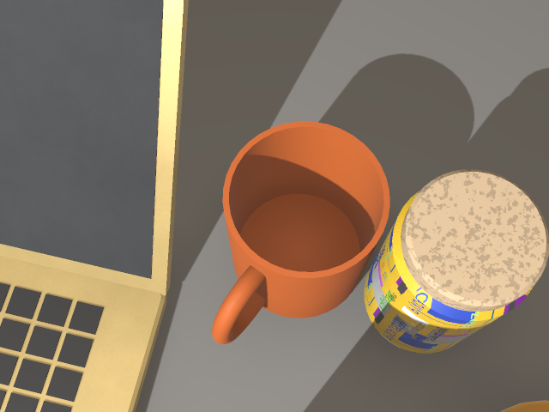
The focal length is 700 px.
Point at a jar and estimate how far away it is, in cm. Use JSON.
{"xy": [455, 261], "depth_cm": 29.9}
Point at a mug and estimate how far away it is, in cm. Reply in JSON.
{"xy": [299, 222], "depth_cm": 43.5}
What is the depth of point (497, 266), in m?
0.30
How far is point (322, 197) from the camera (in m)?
0.44
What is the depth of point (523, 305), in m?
0.42
